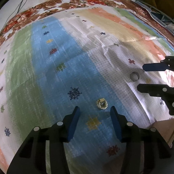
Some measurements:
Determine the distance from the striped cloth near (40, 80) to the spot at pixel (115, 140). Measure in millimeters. 171
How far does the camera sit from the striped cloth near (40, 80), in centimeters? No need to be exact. 14
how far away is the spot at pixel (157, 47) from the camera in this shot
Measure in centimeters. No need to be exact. 21
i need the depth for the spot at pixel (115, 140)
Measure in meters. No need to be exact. 0.10
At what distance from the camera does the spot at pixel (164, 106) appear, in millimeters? 115
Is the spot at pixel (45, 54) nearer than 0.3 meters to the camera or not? yes
